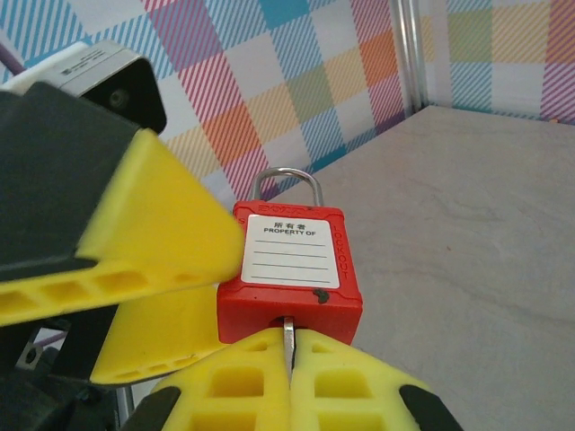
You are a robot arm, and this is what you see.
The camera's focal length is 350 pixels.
> Depth reading at the surface at (450, 269)?
A) 0.551 m
B) 0.388 m
B
> Can you measure the key located at (287, 334) to the surface at (402, 70)?
A) 1.352 m
B) 0.794 m
B
> In this picture, how far from the camera is the key located at (287, 334)?
A) 0.047 m
B) 0.084 m
B
> Say how far the surface at (49, 224) is from the surface at (450, 269).
A) 0.166 m
B) 0.258 m
C) 0.400 m
C
> For the surface at (226, 74) and the surface at (49, 224), which is farther from the camera?
A) the surface at (49, 224)
B) the surface at (226, 74)
B
> What's the camera's distance to the surface at (402, 70)?
A) 0.179 m
B) 0.754 m
C) 0.367 m
D) 0.087 m
B
